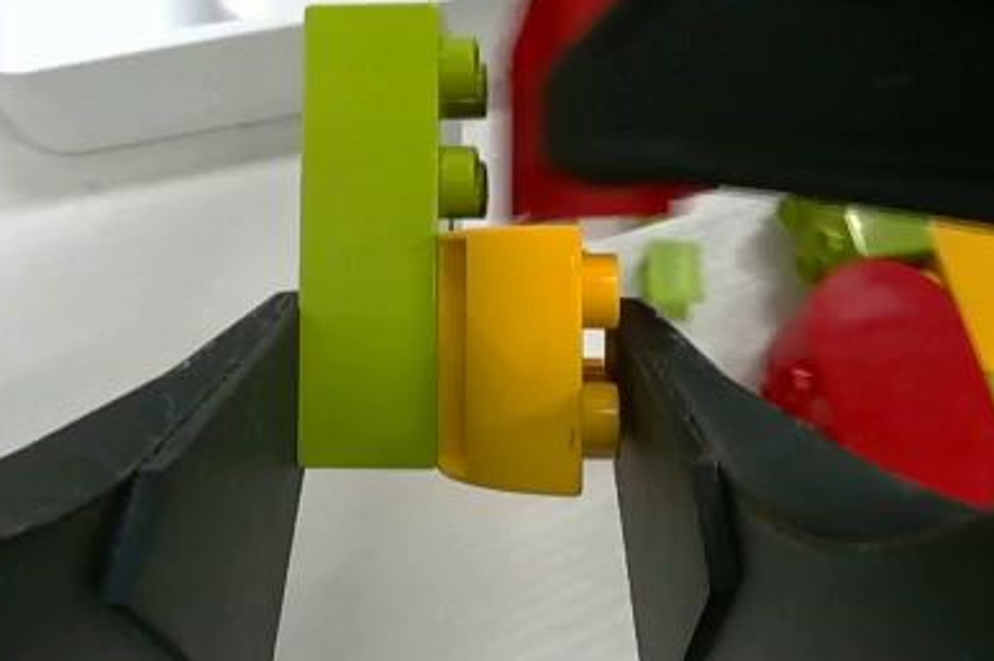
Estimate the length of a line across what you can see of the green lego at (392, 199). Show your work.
True span ≈ 6.1 cm
Endpoints: (390, 464), (395, 6)
Span in pixels = sqrt((395 - 390)^2 + (464 - 6)^2) = 458 px
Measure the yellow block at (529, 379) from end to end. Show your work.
True span ≈ 3.2 cm
Endpoints: (529, 226), (529, 490)
Span in pixels = 490 - 226 = 264 px
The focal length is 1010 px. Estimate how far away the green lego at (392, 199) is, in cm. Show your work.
Depth = focal length * true span / span in pixels = 1010 * 6.1 / 458 = 13.5 cm
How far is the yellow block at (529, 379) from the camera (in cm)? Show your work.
Depth = focal length * true span / span in pixels = 1010 * 3.2 / 264 = 12.2 cm
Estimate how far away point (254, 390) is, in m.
0.111
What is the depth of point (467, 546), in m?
0.232
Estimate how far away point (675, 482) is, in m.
0.096
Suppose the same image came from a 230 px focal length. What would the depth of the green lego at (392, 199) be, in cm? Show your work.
Depth = focal length * true span / span in pixels = 230 * 6.1 / 458 = 3.1 cm
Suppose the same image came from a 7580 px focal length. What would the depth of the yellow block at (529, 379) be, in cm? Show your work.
Depth = focal length * true span / span in pixels = 7580 * 3.2 / 264 = 91.9 cm
